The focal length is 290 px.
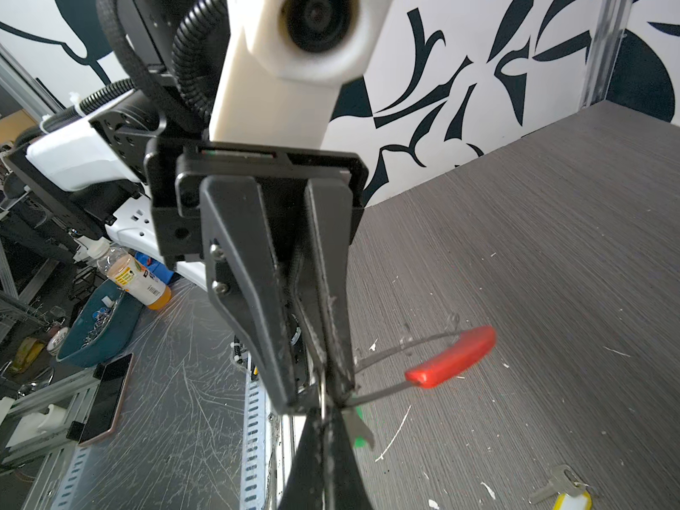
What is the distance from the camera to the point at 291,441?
1.330ft

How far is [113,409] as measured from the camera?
0.537 meters

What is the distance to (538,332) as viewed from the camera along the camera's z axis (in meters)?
0.395

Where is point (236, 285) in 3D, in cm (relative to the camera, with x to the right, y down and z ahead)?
(-4.6, 1.3, 12.4)

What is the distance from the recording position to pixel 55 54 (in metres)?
0.452

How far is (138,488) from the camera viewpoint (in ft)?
1.408

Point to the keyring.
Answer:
(451, 357)

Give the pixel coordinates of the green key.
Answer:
(359, 440)

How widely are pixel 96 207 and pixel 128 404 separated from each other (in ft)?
1.334

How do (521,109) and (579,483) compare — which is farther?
(521,109)

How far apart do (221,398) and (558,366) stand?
498 mm

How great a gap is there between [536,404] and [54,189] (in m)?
0.607

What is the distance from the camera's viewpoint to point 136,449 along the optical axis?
0.473m

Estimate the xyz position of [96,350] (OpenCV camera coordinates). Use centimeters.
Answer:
(-54.3, 19.9, 60.0)

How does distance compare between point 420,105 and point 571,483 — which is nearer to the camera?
point 571,483

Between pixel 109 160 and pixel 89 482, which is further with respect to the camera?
pixel 89 482

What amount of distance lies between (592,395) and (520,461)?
0.108 m

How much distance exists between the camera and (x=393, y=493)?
335mm

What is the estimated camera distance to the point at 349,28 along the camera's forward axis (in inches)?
3.26

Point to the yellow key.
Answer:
(570, 500)
